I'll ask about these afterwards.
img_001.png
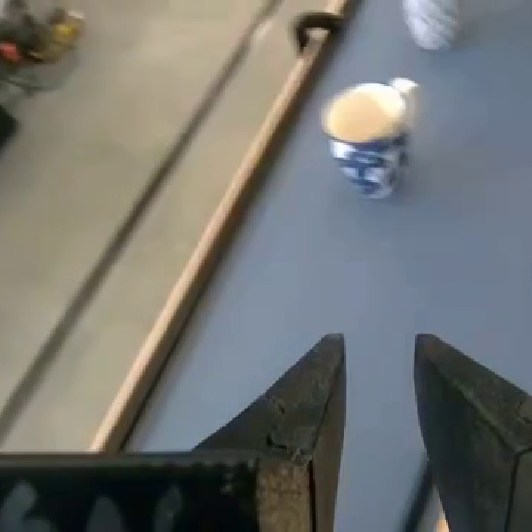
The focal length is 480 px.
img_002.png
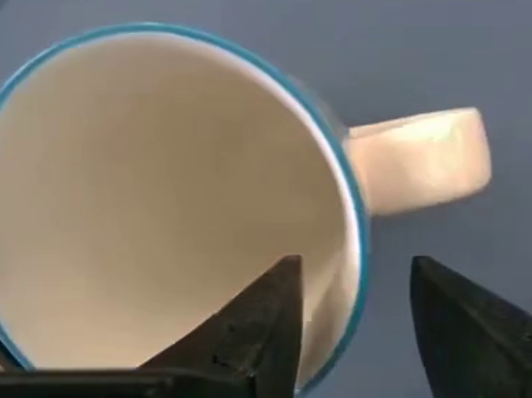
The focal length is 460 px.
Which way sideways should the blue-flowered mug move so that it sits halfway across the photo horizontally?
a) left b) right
b
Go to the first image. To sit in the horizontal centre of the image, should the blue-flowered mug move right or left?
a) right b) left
b
